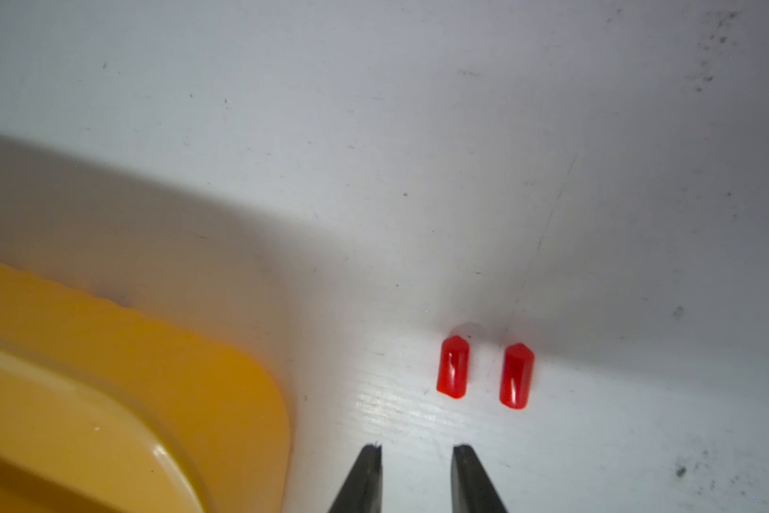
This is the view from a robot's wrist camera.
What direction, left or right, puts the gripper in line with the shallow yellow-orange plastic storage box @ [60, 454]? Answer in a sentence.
To grasp the shallow yellow-orange plastic storage box @ [60, 454], the jaws have to slide left.

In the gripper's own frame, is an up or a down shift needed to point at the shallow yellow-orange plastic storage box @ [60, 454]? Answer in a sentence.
For pointing at the shallow yellow-orange plastic storage box @ [60, 454], the required vertical shift in the gripper's frame is down.

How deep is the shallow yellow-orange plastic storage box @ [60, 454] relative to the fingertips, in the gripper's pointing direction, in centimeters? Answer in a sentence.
The approach-axis offset between the TCP and the shallow yellow-orange plastic storage box @ [60, 454] is 5.6 centimeters.

